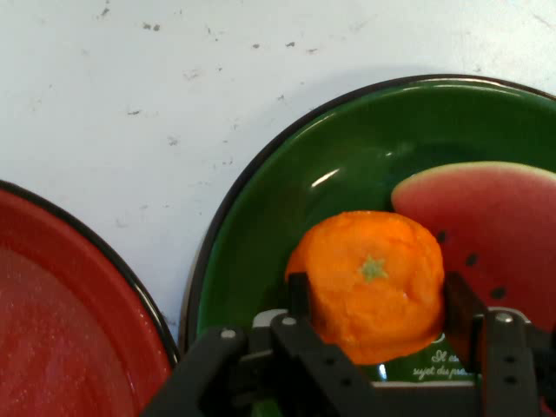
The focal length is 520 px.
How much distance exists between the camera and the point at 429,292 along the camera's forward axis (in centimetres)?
17.1

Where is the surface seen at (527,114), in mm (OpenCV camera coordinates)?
(112, -42, 238)

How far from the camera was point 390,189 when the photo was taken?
247 mm

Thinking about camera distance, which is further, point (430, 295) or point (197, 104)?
point (197, 104)

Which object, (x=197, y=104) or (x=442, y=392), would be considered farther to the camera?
(x=197, y=104)

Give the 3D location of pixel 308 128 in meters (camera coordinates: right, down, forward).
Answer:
(0.013, -0.035, 0.227)

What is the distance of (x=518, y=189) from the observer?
0.208m

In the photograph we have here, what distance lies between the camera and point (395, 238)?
18.1cm

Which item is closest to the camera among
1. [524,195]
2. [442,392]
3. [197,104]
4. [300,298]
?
[442,392]

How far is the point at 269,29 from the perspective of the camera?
27.6cm

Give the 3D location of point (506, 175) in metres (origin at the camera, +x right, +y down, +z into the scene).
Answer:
(0.091, -0.013, 0.211)

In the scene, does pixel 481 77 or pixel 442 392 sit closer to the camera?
pixel 442 392

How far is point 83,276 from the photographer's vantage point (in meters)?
0.210

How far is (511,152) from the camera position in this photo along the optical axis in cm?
24.8

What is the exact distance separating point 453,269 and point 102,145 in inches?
6.72

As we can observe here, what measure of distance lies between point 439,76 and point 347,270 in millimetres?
111

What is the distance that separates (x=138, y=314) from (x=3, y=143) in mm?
119

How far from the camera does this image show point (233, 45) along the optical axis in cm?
27.2

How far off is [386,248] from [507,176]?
6.8cm

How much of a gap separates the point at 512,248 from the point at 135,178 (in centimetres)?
16.8

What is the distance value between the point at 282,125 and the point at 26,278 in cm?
13.5

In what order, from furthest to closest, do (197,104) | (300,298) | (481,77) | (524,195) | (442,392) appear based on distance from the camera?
(197,104) → (481,77) → (524,195) → (300,298) → (442,392)

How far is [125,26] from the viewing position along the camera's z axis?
273mm
